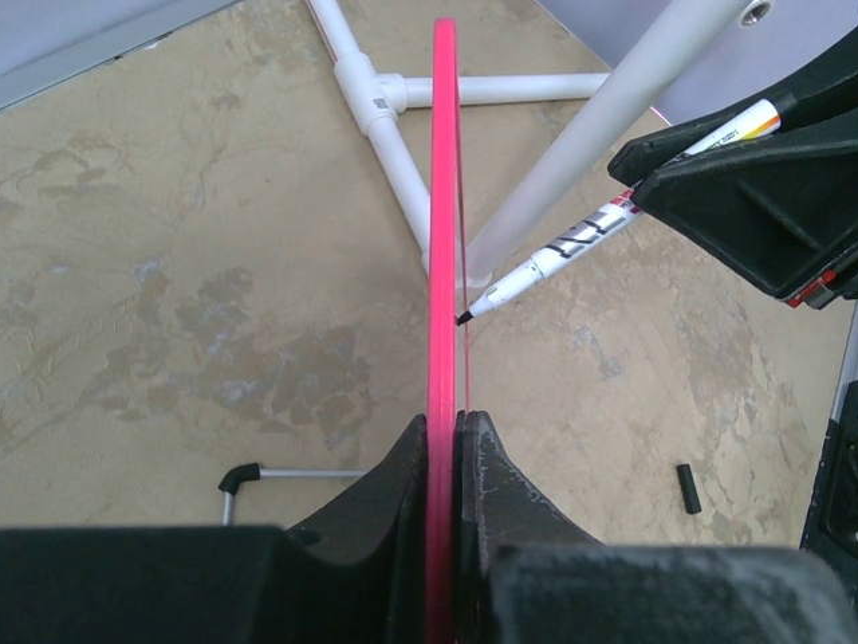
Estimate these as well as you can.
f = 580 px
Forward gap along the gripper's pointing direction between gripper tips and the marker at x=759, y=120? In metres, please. roughly 0.095 m
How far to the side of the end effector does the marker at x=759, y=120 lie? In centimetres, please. right 9.8 cm
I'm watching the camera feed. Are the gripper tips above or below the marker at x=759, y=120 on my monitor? below
